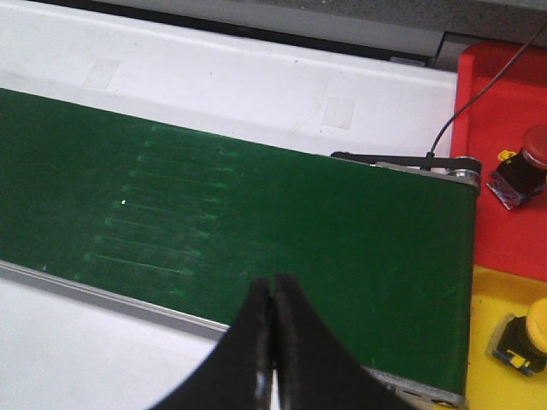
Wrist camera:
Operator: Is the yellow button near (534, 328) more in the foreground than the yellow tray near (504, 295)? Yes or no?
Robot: Yes.
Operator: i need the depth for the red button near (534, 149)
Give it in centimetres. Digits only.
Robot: 32.7
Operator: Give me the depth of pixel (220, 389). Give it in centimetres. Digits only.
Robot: 6.5
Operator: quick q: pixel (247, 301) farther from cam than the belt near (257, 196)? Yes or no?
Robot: No.
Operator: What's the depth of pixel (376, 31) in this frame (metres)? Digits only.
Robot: 0.468
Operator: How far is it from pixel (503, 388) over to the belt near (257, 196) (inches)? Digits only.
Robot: 9.1
